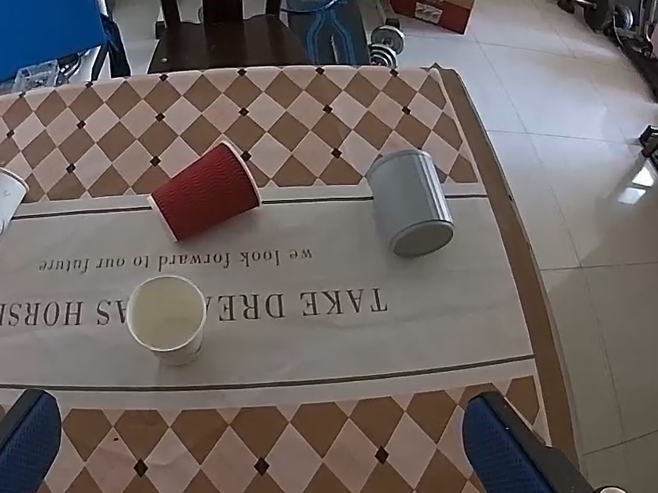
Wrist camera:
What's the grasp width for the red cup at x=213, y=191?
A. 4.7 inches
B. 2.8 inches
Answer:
B.
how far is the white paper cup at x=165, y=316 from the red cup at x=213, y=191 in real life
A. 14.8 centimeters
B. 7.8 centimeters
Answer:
A.
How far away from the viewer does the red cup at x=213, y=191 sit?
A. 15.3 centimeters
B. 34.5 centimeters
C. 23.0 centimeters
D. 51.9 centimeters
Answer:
D.
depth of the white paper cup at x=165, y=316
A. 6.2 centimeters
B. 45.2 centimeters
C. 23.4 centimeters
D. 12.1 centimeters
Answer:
B.
